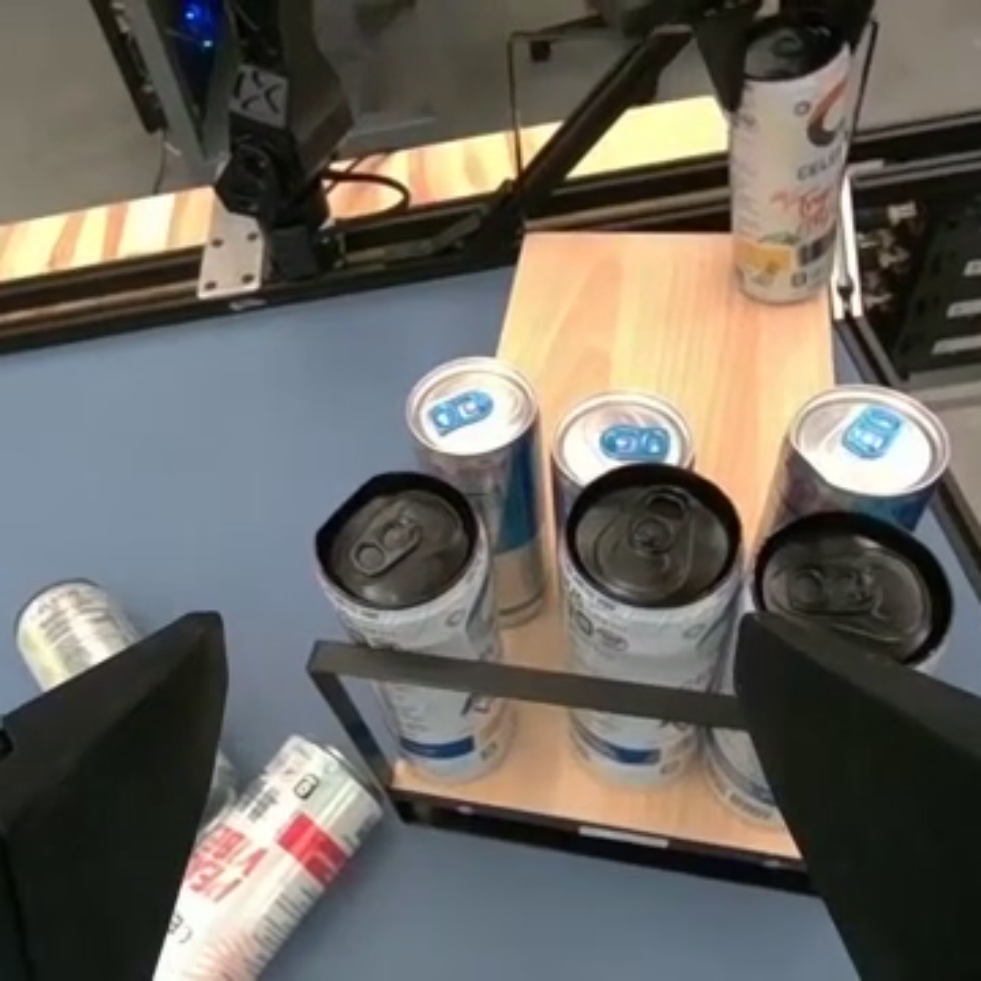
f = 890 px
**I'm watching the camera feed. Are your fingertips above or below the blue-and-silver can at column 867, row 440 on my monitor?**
below

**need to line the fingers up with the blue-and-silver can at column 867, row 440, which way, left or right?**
right

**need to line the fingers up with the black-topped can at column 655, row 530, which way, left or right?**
right

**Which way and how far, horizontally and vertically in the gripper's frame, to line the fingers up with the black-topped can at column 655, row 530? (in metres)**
0.070m right, 0.050m down

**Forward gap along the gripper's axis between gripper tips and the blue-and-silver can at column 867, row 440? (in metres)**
0.205m

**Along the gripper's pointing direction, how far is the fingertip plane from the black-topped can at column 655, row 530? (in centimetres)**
16.3cm

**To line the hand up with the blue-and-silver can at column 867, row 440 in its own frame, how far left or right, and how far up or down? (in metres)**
0.156m right, 0.033m down

